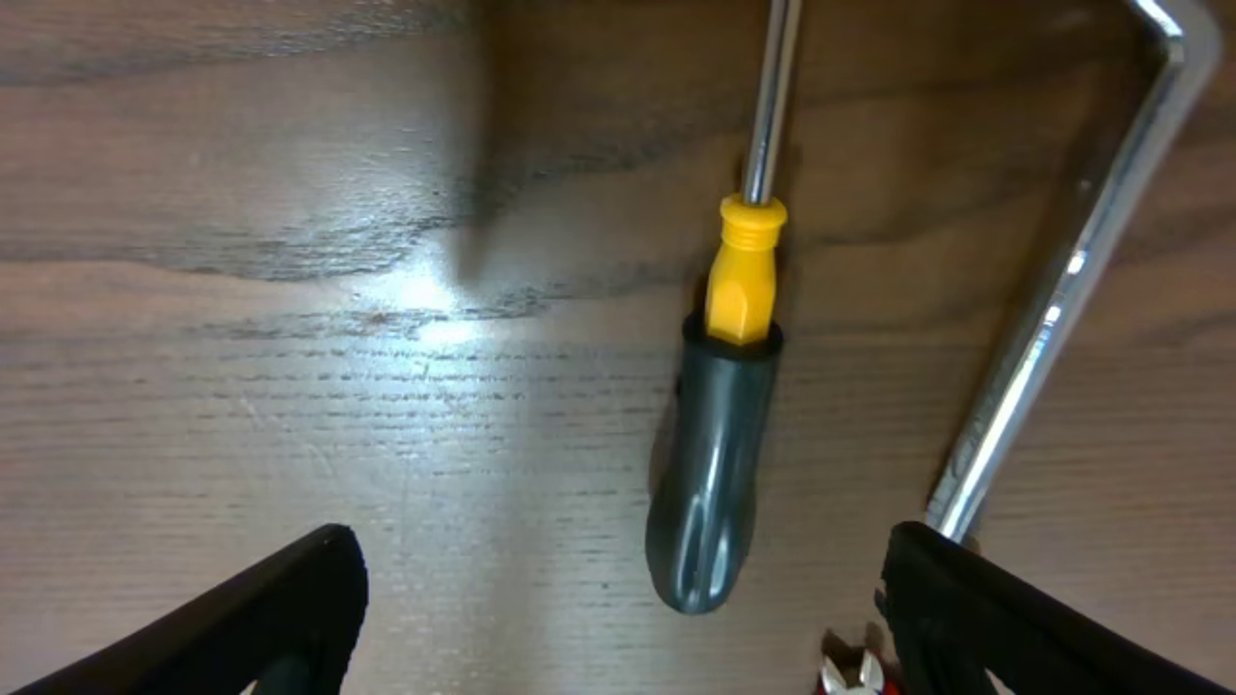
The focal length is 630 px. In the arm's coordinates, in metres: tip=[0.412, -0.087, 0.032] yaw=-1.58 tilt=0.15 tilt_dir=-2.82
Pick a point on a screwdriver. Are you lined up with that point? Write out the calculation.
Screwdriver: pixel (702, 514)
Spot straight below the gripper: (603, 397)
Gap right in the picture ≈ 0.019 m
Gap up in the picture ≈ -0.016 m
Picture right, in the arm's axes = (cos(yaw), sin(yaw)) = (cos(-1.58), sin(-1.58)) = (-0.009, -1.000)
Picture up, in the arm's axes = (-sin(yaw), cos(yaw)) = (1.000, -0.009)
Move = gap right × picture right + gap up × picture up = 0.019 × (-0.009, -1.000) + (-0.016) × (1.000, -0.009) = (-0.016, -0.019) m
New position = tip + move = (0.412, -0.087) + (-0.016, -0.019) = (0.396, -0.106) m
Length of the move = √((-0.016)² + (-0.019)²) = 0.025 m
Lined up (within 0.02 m)? 0.025 ≥ 0.02, so no
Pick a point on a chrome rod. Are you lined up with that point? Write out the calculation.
Chrome rod: pixel (1123, 182)
Spot straight below the gripper: (603, 397)
Gap right in the picture ≈ 0.083 m
Gap up in the picture ≈ 0.050 m
Picture right, in the arm's axes = (cos(yaw), sin(yaw)) = (cos(-1.58), sin(-1.58)) = (-0.009, -1.000)
Picture up, in the arm's axes = (-sin(yaw), cos(yaw)) = (1.000, -0.009)
Move = gap right × picture right + gap up × picture up = 0.083 × (-0.009, -1.000) + 0.050 × (1.000, -0.009) = (0.049, -0.083) m
New position = tip + move = (0.412, -0.087) + (0.049, -0.083) = (0.461, -0.170) m
Length of the move = √(0.049² + (-0.083)²) = 0.096 m
Lined up (within 0.02 m)? 0.096 ≥ 0.02, so no
